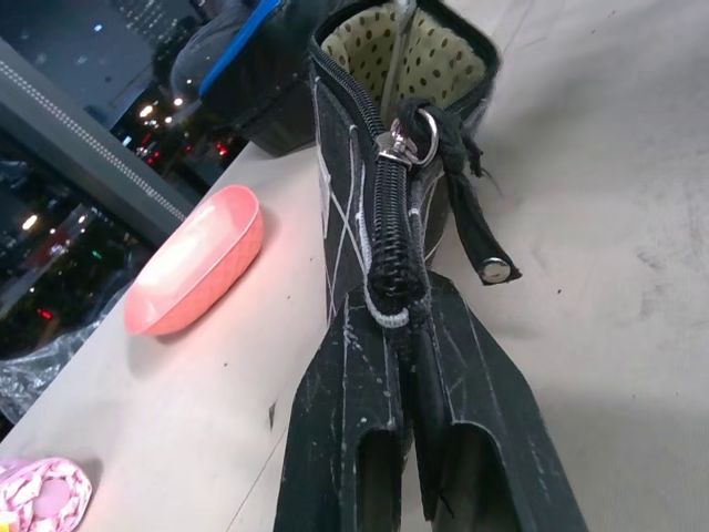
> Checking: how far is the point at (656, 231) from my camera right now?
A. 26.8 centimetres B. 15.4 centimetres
B
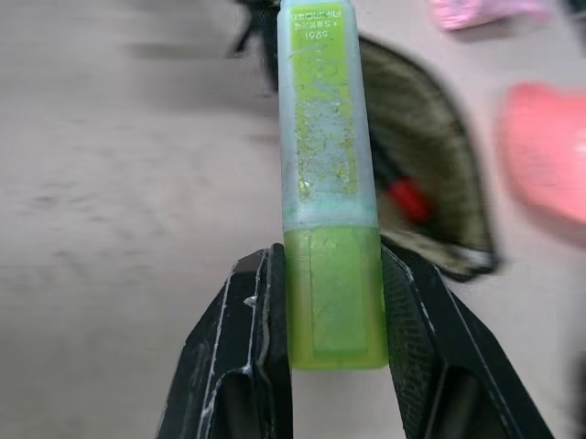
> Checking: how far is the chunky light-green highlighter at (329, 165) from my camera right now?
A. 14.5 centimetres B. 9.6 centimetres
B
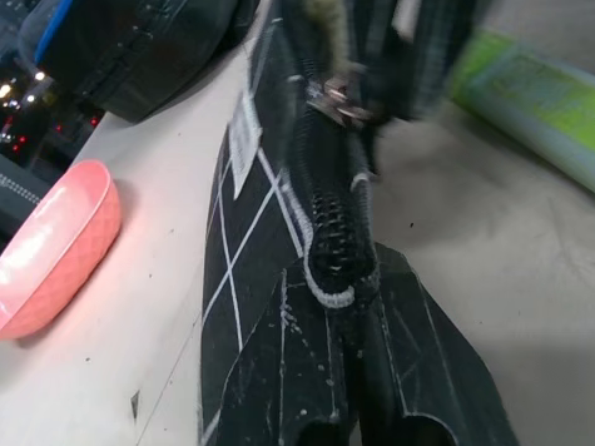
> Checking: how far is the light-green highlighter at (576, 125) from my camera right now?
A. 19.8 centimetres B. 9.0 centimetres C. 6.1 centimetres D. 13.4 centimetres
D
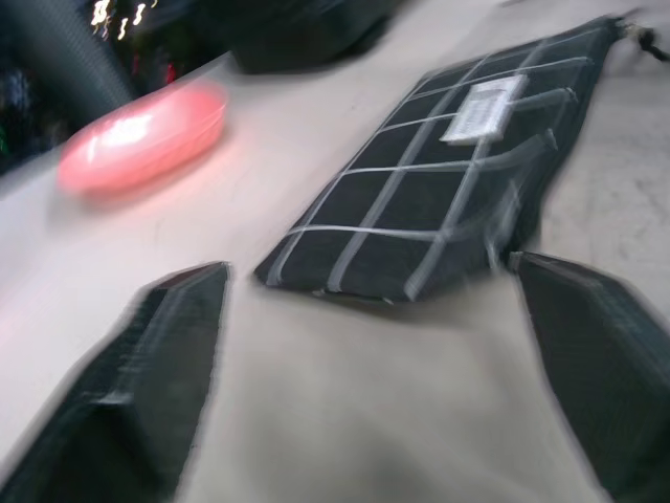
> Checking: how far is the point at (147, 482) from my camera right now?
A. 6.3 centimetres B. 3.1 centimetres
A
